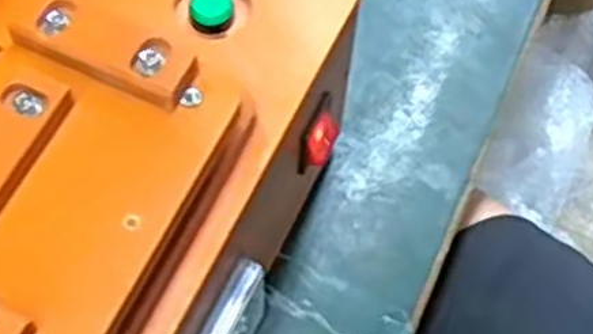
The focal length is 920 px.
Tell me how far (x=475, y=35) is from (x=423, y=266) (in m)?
0.14

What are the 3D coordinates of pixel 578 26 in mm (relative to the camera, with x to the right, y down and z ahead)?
(313, -156, 1014)

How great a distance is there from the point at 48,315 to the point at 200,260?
0.196ft

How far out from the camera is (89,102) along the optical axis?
0.28 meters

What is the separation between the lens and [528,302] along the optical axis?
1.572ft

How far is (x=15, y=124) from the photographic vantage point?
0.28m

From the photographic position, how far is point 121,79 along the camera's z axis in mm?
287

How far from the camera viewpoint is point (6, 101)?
0.913 ft

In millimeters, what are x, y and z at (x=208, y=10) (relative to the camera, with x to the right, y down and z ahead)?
(-33, -60, 346)

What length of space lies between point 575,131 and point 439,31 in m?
0.47

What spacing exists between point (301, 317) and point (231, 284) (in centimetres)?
8.8

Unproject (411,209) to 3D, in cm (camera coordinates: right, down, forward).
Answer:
(5.5, 2.1, 44.3)

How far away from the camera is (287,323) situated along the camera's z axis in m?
0.42

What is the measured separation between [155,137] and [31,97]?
1.56 inches

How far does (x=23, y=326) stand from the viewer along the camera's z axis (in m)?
0.25

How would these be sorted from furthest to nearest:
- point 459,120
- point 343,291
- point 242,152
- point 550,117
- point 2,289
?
1. point 550,117
2. point 459,120
3. point 343,291
4. point 242,152
5. point 2,289

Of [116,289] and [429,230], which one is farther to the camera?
[429,230]

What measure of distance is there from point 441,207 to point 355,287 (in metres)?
0.06

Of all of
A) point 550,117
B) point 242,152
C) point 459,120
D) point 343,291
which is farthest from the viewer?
point 550,117

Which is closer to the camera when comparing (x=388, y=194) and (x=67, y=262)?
(x=67, y=262)

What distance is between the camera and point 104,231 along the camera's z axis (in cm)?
27.0

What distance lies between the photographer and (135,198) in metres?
0.28

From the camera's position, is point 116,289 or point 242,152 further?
point 242,152
